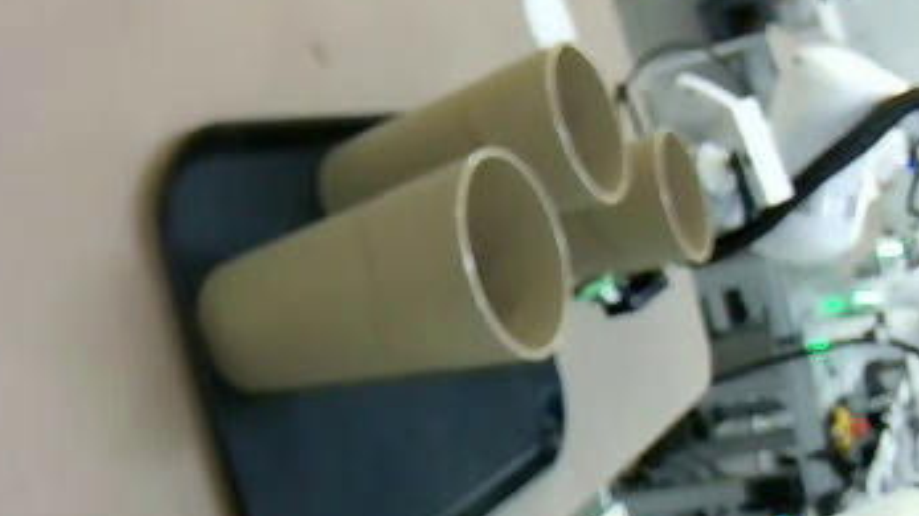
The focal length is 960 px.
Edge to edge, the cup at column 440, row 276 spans 7.2 centimeters.
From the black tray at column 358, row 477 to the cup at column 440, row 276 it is 19.6 centimeters.
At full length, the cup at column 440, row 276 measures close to 16.7 centimeters.
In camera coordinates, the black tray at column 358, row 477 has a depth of 52.2 centimeters.
